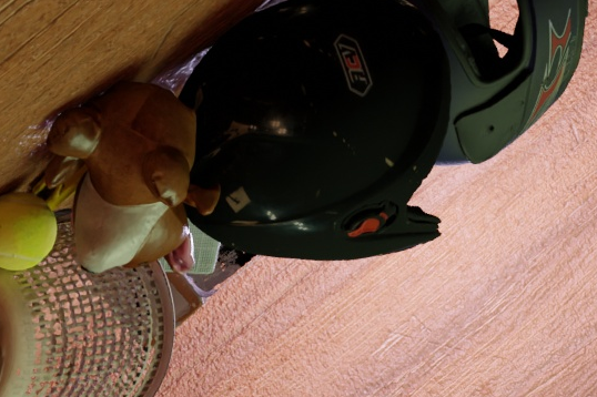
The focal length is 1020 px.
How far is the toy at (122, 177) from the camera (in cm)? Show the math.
Opposite edges: (132, 82), (132, 265)
Physical span ≈ 15.0 cm
Span in the image = 265 - 82 = 183 px
Depth = focal length · physical span / span in the image = 1020 · 15.0 / 183 = 83.6 cm
